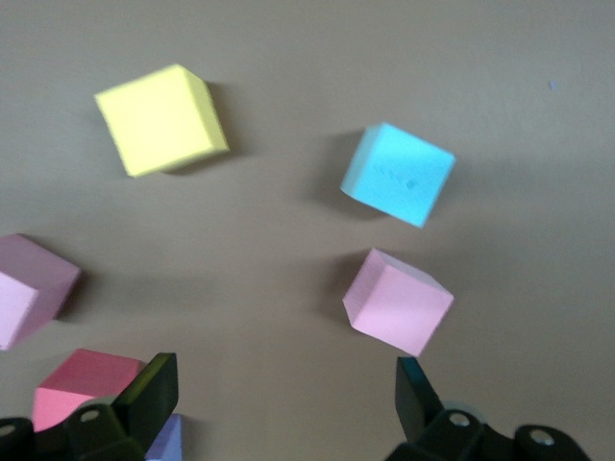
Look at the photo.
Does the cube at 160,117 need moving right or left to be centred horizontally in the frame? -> Right
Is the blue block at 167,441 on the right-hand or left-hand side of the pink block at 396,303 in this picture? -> Left
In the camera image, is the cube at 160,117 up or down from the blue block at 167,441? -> Up
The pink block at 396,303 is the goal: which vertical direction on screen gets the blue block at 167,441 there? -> Up
